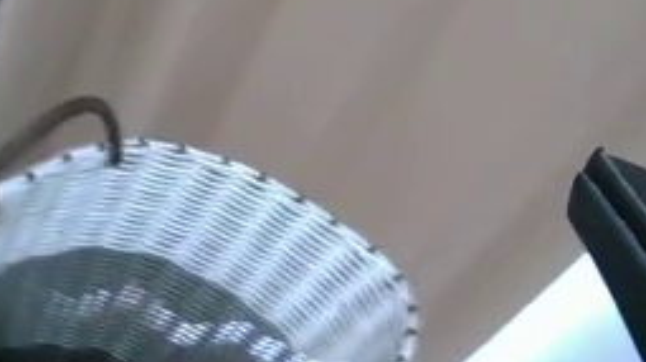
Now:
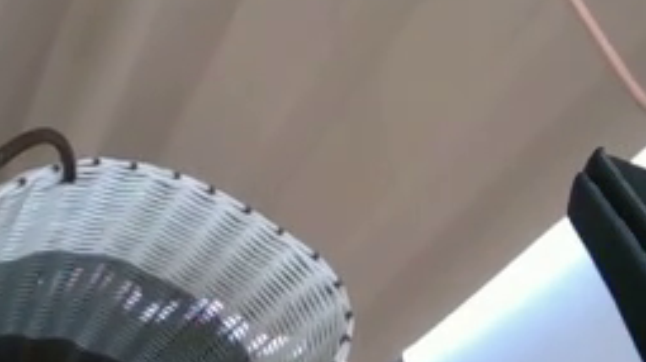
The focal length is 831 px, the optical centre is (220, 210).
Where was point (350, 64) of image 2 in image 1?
[395, 60]
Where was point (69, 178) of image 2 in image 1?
[114, 159]
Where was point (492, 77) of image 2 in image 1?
[544, 69]
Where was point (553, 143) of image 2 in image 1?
[609, 138]
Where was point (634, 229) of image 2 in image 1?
on the gripper
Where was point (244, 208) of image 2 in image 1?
[297, 198]
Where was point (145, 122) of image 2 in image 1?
[181, 127]
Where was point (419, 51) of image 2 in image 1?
[467, 44]
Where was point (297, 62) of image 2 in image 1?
[339, 59]
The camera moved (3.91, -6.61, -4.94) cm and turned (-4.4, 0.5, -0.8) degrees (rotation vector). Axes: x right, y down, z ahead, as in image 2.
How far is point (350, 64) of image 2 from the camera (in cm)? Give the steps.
Match in image 1: (395, 60)
Lens distortion: small
Corrected for the turn = (395, 60) rotated by (4.4, -0.5, 0.8) degrees = (393, -4)
Shift in y = -4 - 64 = -68 px
Pixels from centre = -4 - 210 = -214 px
Depth = (focal length * move down - pixels from centre * move ahead) / shift = (831 * (-6.61) - (-214) * (-4.94)) / (-68) = (-5492.91 - 1057.16) / (-68) = -6550.07 / (-68) = 96.3 cm
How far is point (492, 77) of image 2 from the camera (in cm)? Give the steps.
Match in image 1: (544, 69)
Lens distortion: small
Corrected for the turn = (544, 69) rotated by (4.4, -0.5, 0.8) degrees = (543, 8)
Shift in y = 8 - 77 = -69 px
Pixels from centre = 8 - 210 = -202 px
Depth = (focal length * move down - pixels from centre * move ahead) / shift = (831 * (-6.61) - (-202) * (-4.94)) / (-69) = (-5492.91 - 997.88) / (-69) = -6490.79 / (-69) = 94.1 cm
